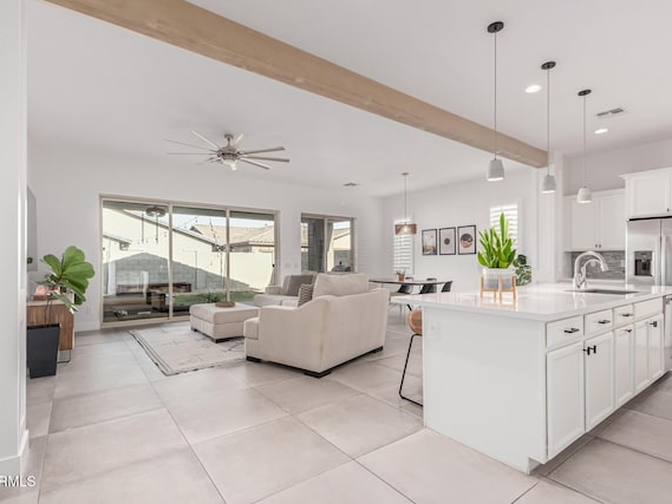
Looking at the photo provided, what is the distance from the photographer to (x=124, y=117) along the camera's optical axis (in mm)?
4364

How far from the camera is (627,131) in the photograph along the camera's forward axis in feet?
16.6

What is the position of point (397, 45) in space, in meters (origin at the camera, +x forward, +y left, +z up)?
(2.97, -0.50, 1.68)

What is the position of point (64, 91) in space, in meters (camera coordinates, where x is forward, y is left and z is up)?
(3.66, 2.77, 1.64)

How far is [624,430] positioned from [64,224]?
23.6 ft

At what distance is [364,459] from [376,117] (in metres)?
3.79

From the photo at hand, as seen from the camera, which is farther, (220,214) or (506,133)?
(220,214)

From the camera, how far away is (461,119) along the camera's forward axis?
4553 millimetres

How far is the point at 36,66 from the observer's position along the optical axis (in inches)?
126

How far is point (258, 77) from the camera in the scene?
3473mm

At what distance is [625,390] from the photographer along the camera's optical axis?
270cm

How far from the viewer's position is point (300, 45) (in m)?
2.95

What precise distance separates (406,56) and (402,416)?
292 cm

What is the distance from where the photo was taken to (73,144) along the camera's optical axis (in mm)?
5362

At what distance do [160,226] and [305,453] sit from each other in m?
5.74

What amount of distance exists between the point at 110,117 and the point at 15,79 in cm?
275

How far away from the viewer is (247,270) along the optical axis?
777cm

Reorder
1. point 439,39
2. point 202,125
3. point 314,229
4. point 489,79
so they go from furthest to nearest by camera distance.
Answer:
point 314,229, point 202,125, point 489,79, point 439,39

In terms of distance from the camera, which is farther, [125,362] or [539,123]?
[539,123]

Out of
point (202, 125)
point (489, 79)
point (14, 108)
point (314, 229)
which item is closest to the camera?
point (14, 108)

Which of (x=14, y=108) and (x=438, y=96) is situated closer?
(x=14, y=108)

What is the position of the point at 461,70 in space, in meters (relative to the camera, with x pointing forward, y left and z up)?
(3.38, -1.15, 1.68)

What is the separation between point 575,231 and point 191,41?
246 inches
